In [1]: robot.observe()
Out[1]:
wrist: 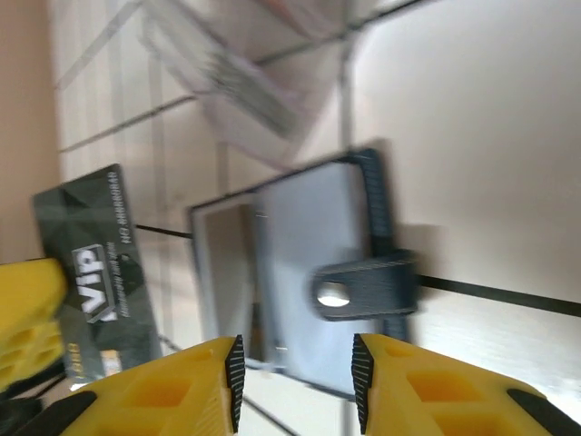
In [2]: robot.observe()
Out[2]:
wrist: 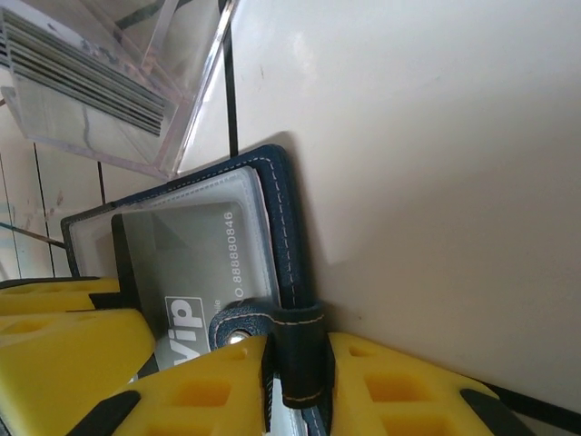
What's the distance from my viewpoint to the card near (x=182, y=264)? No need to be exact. Close to 0.12m.
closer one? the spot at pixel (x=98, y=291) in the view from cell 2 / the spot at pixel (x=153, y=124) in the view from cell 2 The spot at pixel (x=153, y=124) in the view from cell 2 is nearer the lens.
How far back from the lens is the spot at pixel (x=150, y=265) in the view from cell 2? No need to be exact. Approximately 0.13m.
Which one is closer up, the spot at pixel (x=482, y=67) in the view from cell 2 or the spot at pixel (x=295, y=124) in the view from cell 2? Should be the spot at pixel (x=482, y=67) in the view from cell 2.
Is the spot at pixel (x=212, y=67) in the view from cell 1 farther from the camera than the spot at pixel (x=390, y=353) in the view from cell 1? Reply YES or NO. YES
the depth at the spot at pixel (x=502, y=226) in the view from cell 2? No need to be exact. Looks like 0.06m.
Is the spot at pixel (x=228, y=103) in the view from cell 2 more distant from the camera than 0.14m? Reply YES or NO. NO
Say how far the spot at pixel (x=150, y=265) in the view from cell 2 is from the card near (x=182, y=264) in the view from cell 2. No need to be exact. The distance is about 0.02m.
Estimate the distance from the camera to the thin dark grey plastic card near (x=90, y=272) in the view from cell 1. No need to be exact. About 0.14m.
